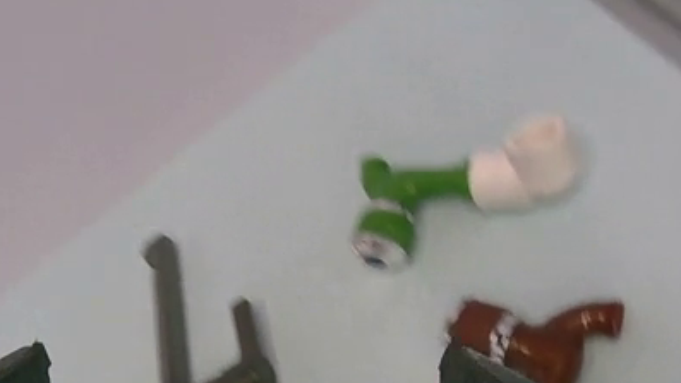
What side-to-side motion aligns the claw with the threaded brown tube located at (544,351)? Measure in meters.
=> 0.147 meters to the right
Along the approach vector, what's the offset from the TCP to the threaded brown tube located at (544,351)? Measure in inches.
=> Approximately 4.0 inches
